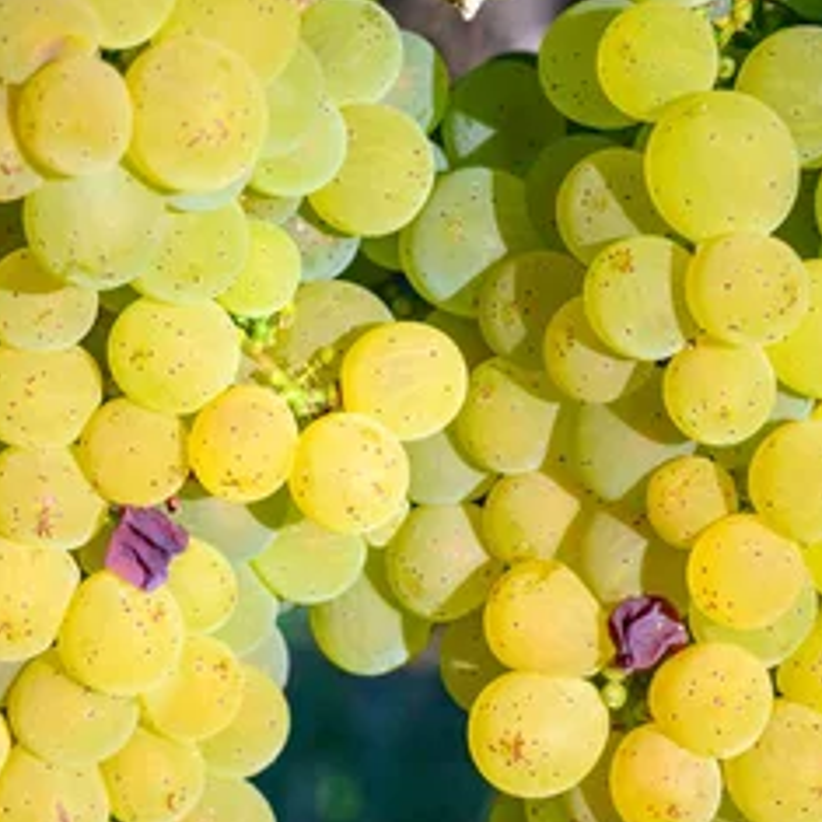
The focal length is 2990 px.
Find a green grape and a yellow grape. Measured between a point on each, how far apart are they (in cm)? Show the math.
Green grape: pixel (722, 166), depth ~ 28.6 cm
Yellow grape: pixel (536, 732), depth ~ 30.0 cm
Offset across the image ~ 5.8 cm
Depth offset = 30.0 - 28.6 = 1.4 cm
Straight-line distance = sqrt(offset across the image**2 + depth offset**2) = sqrt(5.8**2 + 1.4**2) = 6.0 cm
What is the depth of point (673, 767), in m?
0.303
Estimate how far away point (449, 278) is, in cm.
30.5
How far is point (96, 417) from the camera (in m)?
0.298
